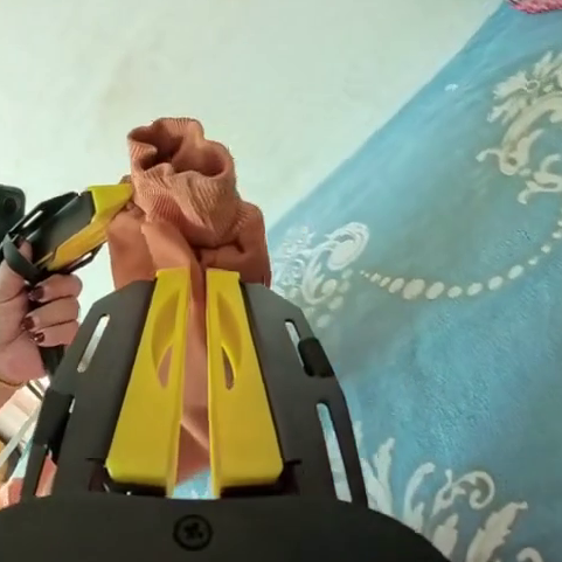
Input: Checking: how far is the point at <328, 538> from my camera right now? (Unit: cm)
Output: 4.7
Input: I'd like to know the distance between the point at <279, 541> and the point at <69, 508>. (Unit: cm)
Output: 3.6
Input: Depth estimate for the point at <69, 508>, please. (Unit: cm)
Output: 3.9
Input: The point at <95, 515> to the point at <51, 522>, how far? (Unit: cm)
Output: 0.8
